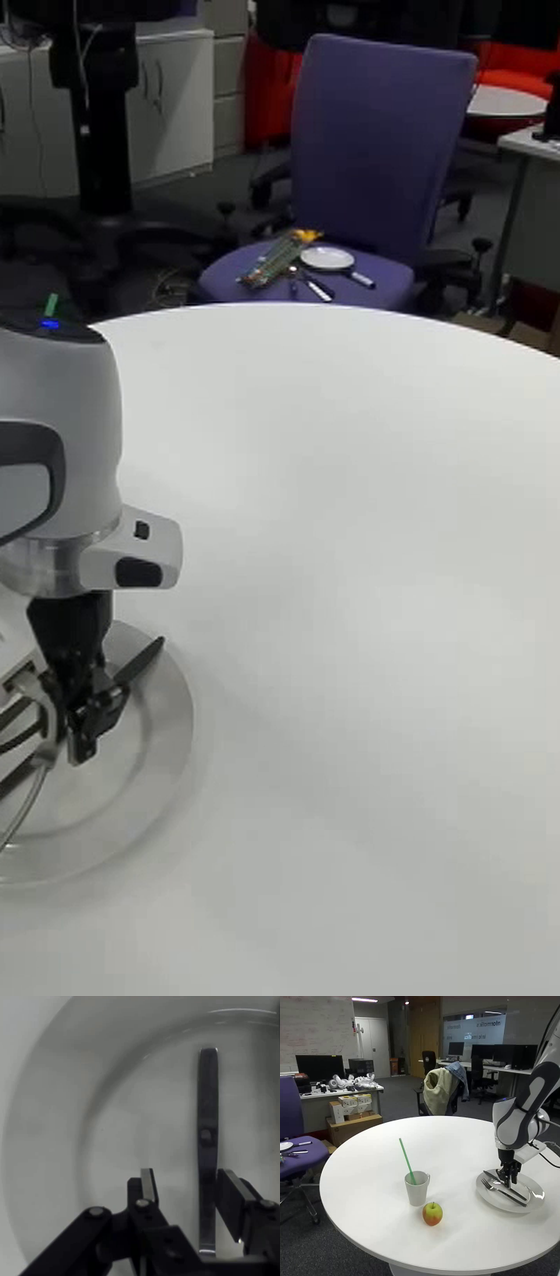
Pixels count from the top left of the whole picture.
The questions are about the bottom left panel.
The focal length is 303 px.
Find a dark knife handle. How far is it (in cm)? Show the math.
Location: (208, 1103)
Edge pixels: (207, 1048), (207, 1250)
Apparent size = 1250 - 1048 = 202 px
Real size ≈ 11.9 cm
Depth = focal length · real size / apparent size = 303 · 11.9 / 202 = 17.9 cm
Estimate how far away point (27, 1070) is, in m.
0.168
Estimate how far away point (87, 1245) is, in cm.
10.1
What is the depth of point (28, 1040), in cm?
18.8
